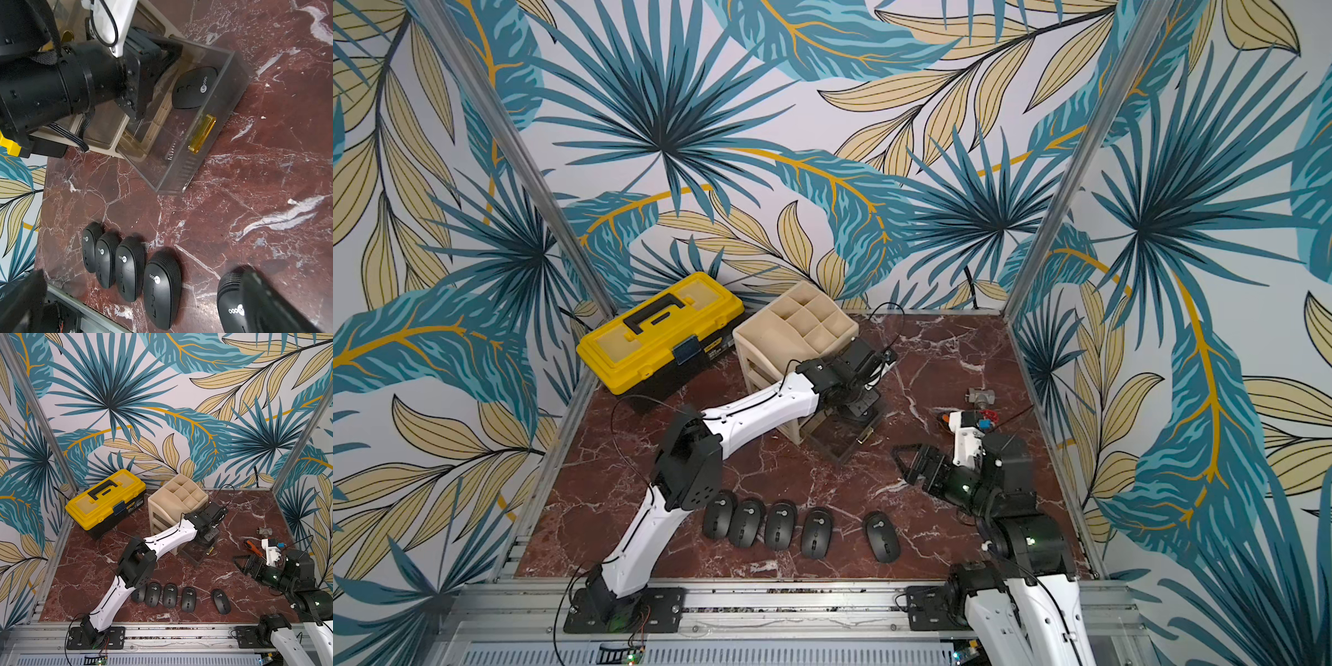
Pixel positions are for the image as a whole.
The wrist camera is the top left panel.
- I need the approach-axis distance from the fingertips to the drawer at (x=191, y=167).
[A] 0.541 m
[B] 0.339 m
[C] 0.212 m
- [C]
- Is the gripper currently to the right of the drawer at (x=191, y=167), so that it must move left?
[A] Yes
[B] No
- [B]
